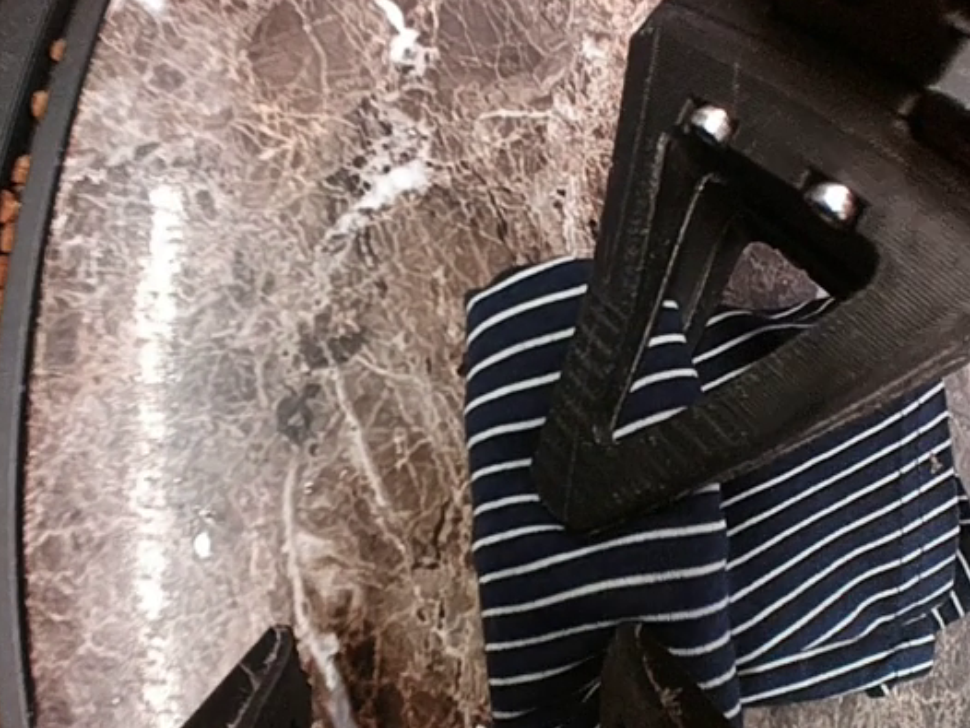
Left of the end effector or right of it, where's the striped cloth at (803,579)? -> For the striped cloth at (803,579), it's right.
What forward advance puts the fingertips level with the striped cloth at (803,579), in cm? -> About 2.0cm.
